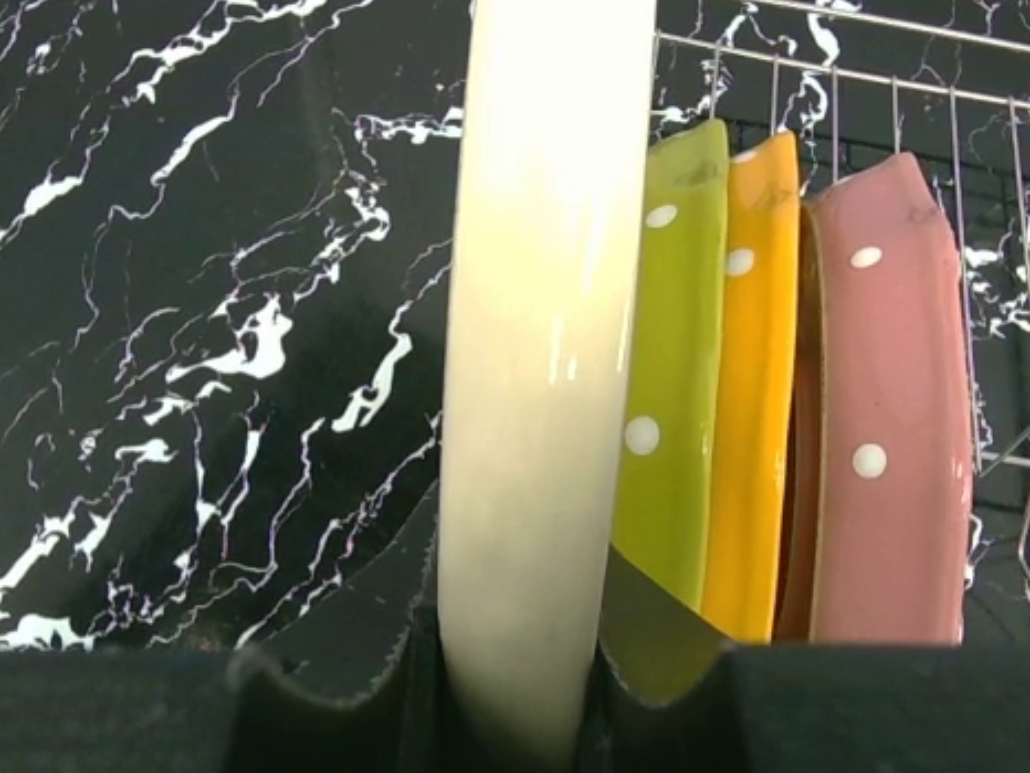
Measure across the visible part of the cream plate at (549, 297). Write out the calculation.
True size ≈ 1.6 cm
Edge pixels: (450, 298), (633, 312)
Size in pixels = √((633 − 450)² + (312 − 298)²) = 184 px
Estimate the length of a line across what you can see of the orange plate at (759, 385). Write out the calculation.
True size ≈ 1.4 cm
Edge pixels: (719, 384), (792, 389)
Size in pixels = √((792 − 719)² + (389 − 384)²) = 73 px
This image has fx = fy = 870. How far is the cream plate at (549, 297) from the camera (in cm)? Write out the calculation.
Distance from the camera = focal length × true size ÷ size in pixels = 870 × 1.6 ÷ 184 = 7.6 cm
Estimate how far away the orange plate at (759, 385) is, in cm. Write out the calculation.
Distance from the camera = focal length × true size ÷ size in pixels = 870 × 1.4 ÷ 73 = 16.7 cm
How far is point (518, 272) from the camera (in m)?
0.075
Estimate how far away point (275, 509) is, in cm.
34.5
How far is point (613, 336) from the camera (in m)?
0.077
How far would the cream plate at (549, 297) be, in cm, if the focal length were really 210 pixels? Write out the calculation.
Distance from the camera = focal length × true size ÷ size in pixels = 210 × 1.6 ÷ 184 = 1.8 cm
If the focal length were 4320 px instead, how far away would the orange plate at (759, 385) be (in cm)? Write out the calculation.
Distance from the camera = focal length × true size ÷ size in pixels = 4320 × 1.4 ÷ 73 = 82.8 cm
